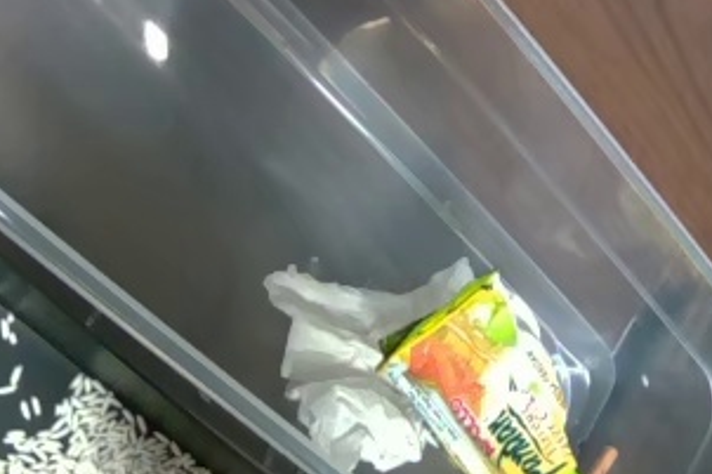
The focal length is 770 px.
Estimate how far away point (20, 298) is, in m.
0.250
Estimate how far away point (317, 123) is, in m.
0.298
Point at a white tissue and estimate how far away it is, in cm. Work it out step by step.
Position in the image: (364, 430)
Edges: (369, 290), (376, 464)
Span in pixels = sqrt((376 - 369)^2 + (464 - 290)^2) = 174 px
Actual span ≈ 6.3 cm
Distance from the camera = focal length * actual span / span in pixels = 770 * 6.3 / 174 = 27.9 cm
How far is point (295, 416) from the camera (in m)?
0.287
